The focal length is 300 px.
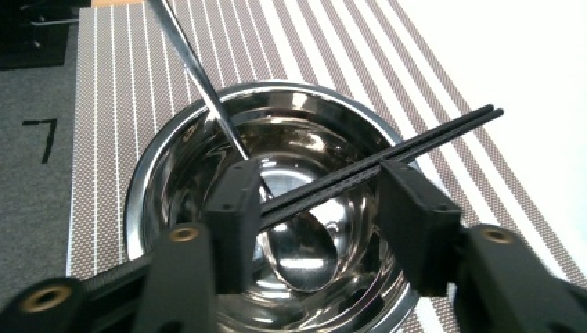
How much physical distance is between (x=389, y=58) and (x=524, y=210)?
6.01 inches

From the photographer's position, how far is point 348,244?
0.551 ft

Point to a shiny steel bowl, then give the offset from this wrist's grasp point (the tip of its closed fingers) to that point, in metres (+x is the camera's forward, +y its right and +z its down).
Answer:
[172, 158], offset (0.032, -0.068, -0.011)

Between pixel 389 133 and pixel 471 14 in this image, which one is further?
pixel 471 14

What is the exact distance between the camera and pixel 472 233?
6.9 cm

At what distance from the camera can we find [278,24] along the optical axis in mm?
265

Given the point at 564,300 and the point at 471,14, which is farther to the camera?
the point at 471,14

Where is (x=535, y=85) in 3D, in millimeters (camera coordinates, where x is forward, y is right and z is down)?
(260, 210, -71)

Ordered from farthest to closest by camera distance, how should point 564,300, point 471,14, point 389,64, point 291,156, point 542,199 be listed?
point 471,14, point 389,64, point 542,199, point 291,156, point 564,300

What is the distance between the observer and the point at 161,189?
14.0cm

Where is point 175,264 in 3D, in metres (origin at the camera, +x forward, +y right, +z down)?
(0.061, -0.024, 0.020)

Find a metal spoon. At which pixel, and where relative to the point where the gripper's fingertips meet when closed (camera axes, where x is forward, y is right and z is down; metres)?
(298,246), offset (0.043, -0.007, 0.034)

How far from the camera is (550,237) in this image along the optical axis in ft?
0.64

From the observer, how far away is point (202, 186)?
6.56 inches

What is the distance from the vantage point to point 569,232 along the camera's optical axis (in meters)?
0.20

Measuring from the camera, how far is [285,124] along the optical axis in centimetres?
17.5

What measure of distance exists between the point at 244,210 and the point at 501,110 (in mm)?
163

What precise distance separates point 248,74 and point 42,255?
2.865 feet

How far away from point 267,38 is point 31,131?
41.42 inches
